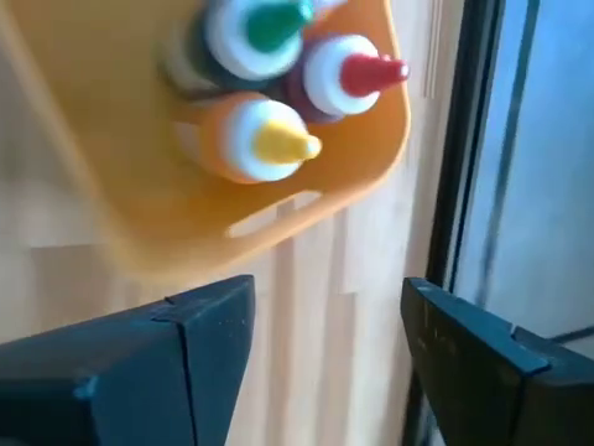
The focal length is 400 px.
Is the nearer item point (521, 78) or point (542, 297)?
point (521, 78)

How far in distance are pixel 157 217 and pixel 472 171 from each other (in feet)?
0.778

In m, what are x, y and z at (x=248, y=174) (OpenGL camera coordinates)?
(-0.018, 0.018, -0.148)

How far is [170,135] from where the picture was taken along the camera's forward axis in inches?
8.30

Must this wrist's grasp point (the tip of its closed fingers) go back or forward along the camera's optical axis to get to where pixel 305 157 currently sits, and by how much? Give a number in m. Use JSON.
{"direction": "forward", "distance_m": 0.029}

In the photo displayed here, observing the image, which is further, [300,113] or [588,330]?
[588,330]

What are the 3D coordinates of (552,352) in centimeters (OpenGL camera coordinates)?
(4.1, -2.1, -6.4)

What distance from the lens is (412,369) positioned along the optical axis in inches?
14.27

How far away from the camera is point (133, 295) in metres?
0.225

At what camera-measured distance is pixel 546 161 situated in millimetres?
1847

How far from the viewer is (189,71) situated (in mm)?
160

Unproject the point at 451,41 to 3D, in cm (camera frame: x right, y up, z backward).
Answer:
(11.3, 13.4, -29.4)

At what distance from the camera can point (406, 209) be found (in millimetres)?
312

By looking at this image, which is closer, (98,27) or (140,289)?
(98,27)

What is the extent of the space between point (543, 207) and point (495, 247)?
0.363 metres

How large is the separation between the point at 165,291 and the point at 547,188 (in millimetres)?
2114

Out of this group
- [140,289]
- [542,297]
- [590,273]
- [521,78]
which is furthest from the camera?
[590,273]

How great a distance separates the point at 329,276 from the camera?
0.290 meters

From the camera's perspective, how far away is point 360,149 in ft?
0.630

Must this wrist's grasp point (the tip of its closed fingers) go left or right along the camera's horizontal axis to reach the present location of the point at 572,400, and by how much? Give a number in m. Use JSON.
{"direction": "right", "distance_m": 0.024}

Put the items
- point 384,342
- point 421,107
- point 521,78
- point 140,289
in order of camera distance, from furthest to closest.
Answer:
point 521,78 → point 384,342 → point 421,107 → point 140,289

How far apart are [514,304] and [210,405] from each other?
2261 mm

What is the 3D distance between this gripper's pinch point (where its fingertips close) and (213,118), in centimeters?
8.2

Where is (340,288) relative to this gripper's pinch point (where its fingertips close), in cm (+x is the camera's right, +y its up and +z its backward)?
(2.2, -2.9, -18.9)

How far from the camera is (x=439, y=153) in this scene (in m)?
0.315

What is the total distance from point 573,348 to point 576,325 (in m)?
0.177

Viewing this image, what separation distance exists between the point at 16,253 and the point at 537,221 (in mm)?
2165
